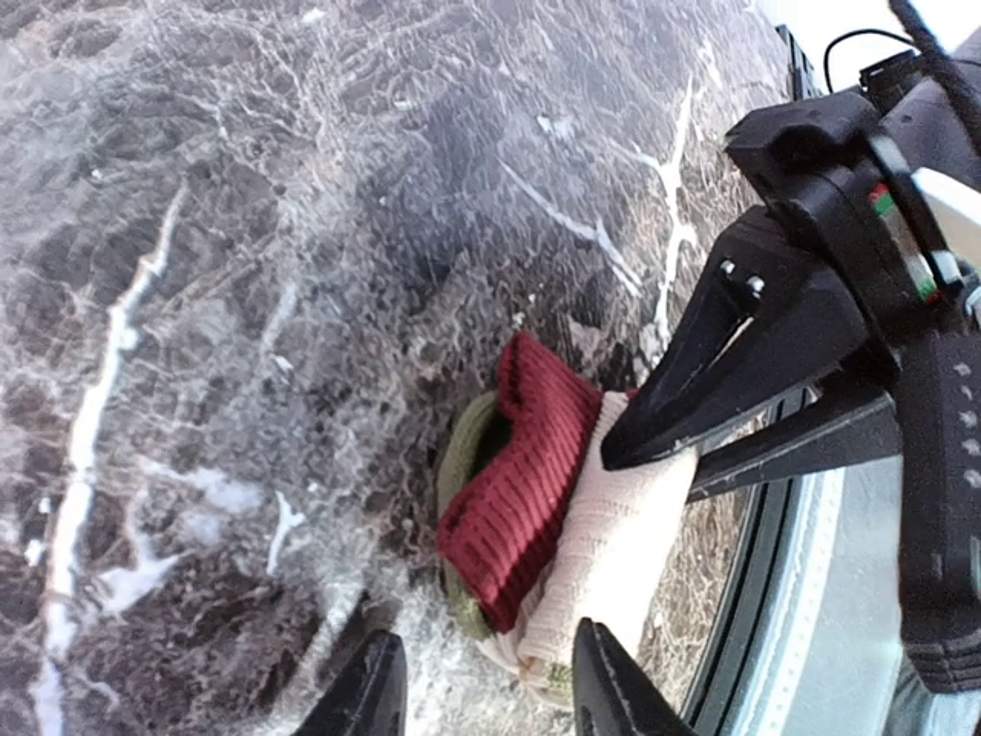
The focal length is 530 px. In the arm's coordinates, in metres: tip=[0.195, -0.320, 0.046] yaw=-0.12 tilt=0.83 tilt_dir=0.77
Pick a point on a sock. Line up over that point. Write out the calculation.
Sock: pixel (501, 525)
Spot straight below the gripper: (403, 606)
Offset right in the picture ~ 0.015 m
Offset up in the picture ~ 0.021 m
Picture right, in the arm's axes = (cos(yaw), sin(yaw)) = (cos(-0.12), sin(-0.12)) = (0.993, -0.120)
Picture up, in the arm's axes = (-sin(yaw), cos(yaw)) = (0.120, 0.993)
Move = offset right * picture right + offset up * picture up = 0.015 * (0.993, -0.120) + 0.021 * (0.120, 0.993) = (0.017, 0.019) m
New position = tip + move = (0.195, -0.320) + (0.017, 0.019) = (0.212, -0.301) m
Length of the move = sqrt(0.017**2 + 0.019**2) = 0.025 m
Lined up already (within 0.02 m)? 0.025 >= 0.02, so no
